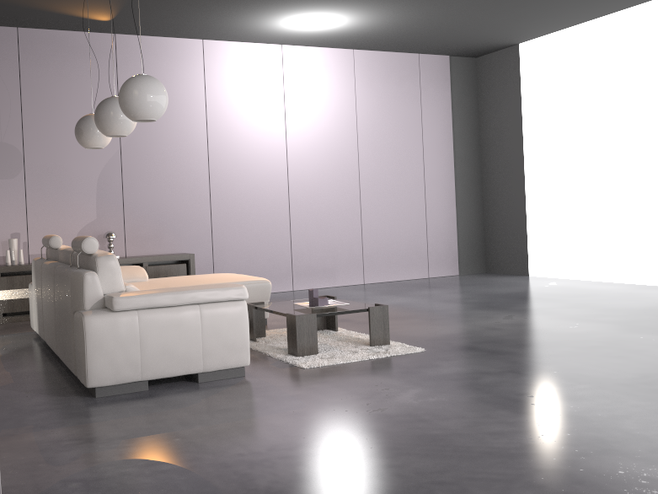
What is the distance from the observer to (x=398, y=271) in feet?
32.2

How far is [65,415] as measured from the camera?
365cm

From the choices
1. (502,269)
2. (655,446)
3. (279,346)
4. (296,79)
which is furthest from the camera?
(502,269)

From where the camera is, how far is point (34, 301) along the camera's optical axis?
597cm

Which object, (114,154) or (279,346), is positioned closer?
(279,346)

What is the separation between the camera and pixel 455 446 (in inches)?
116

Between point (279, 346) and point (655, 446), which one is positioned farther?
point (279, 346)

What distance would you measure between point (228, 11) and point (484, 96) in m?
4.27

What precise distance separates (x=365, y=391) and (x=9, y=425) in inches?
68.1

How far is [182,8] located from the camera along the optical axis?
7206 mm

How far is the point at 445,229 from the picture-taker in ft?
33.3

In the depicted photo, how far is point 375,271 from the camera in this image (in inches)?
380

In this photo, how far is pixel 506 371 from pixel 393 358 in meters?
0.77

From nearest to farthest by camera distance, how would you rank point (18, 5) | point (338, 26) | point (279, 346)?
point (279, 346) < point (18, 5) < point (338, 26)

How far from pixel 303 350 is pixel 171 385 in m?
0.96

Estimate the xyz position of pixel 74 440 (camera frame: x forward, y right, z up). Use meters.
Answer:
(3.22, -1.10, -0.83)

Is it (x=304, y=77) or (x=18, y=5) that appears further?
(x=304, y=77)

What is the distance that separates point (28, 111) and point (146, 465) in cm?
585

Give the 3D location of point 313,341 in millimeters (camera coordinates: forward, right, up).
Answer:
(4862, -99, -613)

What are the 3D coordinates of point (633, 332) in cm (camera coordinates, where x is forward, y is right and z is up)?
(527, 213, -59)

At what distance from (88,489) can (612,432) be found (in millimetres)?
2021

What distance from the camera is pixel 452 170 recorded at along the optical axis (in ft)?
33.4

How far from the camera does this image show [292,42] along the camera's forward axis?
29.2 ft
